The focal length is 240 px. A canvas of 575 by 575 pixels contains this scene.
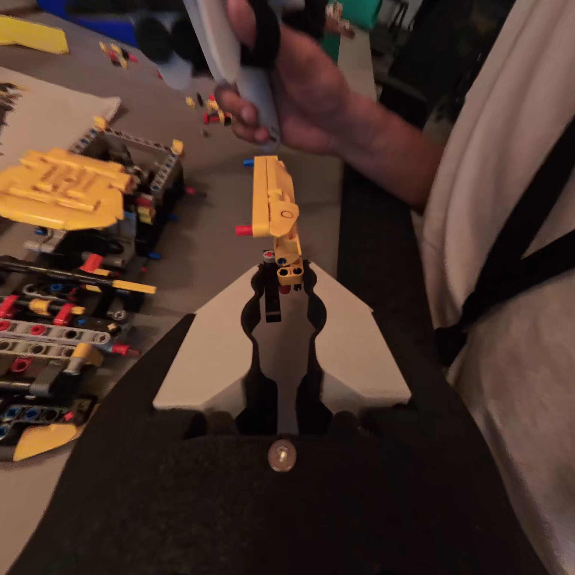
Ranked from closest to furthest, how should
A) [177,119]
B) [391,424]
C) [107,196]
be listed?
[391,424] → [107,196] → [177,119]

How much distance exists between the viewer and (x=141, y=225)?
19.0cm

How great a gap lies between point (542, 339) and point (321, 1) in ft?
0.979

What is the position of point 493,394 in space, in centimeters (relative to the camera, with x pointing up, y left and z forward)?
(-6.9, -13.3, 15.5)

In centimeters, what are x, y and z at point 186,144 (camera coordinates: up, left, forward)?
(17.5, 12.3, 29.5)

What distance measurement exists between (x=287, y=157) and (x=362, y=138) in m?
0.120

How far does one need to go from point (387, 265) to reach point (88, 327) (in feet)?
0.820

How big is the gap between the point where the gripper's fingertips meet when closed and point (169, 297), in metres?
0.104

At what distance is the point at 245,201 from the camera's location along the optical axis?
27.2cm

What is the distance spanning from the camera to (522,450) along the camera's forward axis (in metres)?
0.134

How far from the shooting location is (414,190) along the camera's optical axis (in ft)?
1.006

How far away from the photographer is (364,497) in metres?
0.044

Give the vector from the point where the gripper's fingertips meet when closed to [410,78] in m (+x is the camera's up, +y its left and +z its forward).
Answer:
(0.826, -0.495, 0.816)

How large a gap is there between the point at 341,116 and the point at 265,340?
8.79 inches

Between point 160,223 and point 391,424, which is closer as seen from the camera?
point 391,424

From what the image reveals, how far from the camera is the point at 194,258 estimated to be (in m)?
0.216

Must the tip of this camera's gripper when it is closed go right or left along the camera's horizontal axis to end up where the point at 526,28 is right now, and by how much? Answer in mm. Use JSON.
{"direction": "right", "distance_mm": 184}

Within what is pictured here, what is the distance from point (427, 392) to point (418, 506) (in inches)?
1.15

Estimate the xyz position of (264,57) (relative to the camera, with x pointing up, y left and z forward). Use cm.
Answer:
(16.0, 1.6, 16.7)

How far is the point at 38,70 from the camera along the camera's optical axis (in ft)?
0.959

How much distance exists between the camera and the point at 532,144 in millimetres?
163

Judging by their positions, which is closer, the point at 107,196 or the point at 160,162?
the point at 107,196

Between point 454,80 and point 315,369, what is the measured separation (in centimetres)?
119.6

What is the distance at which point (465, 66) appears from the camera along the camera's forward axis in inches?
31.87

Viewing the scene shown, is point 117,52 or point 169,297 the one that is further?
point 117,52

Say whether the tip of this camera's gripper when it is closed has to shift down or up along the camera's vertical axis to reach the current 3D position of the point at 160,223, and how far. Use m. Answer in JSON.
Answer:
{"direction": "up", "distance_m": 0.042}

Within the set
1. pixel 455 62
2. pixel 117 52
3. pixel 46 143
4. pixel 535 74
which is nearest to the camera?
pixel 535 74
